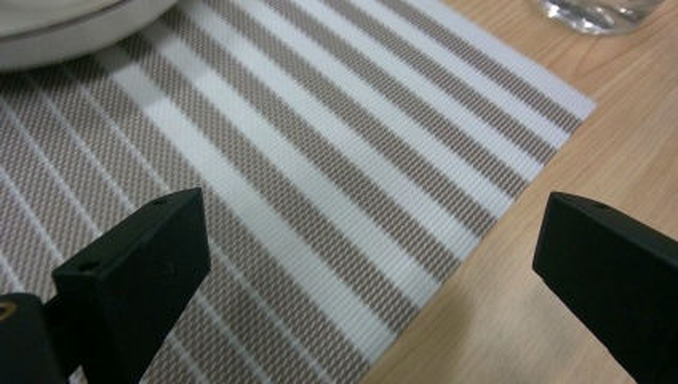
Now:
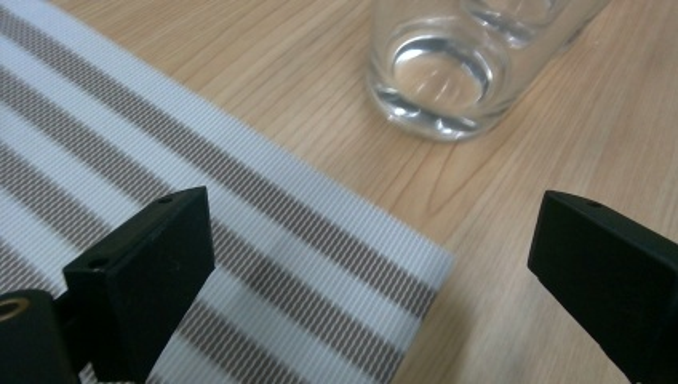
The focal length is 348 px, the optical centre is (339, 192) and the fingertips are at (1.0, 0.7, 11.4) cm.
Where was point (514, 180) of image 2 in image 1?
[648, 67]
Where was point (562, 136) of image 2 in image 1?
out of view
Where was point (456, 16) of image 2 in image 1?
out of view
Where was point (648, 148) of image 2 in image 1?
out of view
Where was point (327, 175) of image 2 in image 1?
[498, 39]
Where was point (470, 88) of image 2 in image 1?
out of view
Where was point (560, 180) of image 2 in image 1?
out of view
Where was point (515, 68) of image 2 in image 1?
out of view
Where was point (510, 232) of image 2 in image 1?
[643, 98]
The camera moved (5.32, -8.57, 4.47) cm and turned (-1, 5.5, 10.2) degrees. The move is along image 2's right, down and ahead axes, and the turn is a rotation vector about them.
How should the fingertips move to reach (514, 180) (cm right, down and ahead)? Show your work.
Same point in image 1: (648, 67)
Lens distortion: small
Corrected for the turn = (648, 67) rotated by (1, -5.5, -10.2) degrees = (570, 23)
Parallax in y = 23 - 180 = -157 px
Pixels from centre = 23 - 192 = -169 px
Depth = (focal length * move down - pixels from centre * move ahead) / parallax = (348 * (-8.57) - (-169) * 4.47) / (-157) = (-2982.36 - (-755.43)) / (-157) = -2226.93 / (-157) = 14.2 cm
Right of the camera = (x - centre x) * depth / focal length = (514 - 339) * 14.2 / 348 = 7.1 cm
Down from the camera = (y - centre y) * depth / focal length = (180 - 192) * 14.2 / 348 = -0.5 cm
From the fingertips = (right, down, depth) - fingertips = (7.1, -0.5, 14.2) - (1.0, 0.7, 11.4) = (6.1, -1.2, 2.8) cm
Would closing now pinch that exact spot? no
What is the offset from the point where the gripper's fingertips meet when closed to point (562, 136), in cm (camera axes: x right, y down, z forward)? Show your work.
Same point in image 1: out of view, so can't triangulate
Depth by eye ≈ 15.2 cm
Right of the camera = (x - centre x) * depth / focal length = (562 - 339) * 15.2 / 348 = 9.7 cm
Down from the camera = (y - centre y) * depth / focal length = (136 - 192) * 15.2 / 348 = -2.4 cm
From the fingertips = (right, down, depth) - fingertips = (9.7, -2.4, 15.2) - (1.0, 0.7, 11.4) = (8.7, -3.1, 3.8) cm
Would closing now pinch that exact spot? no
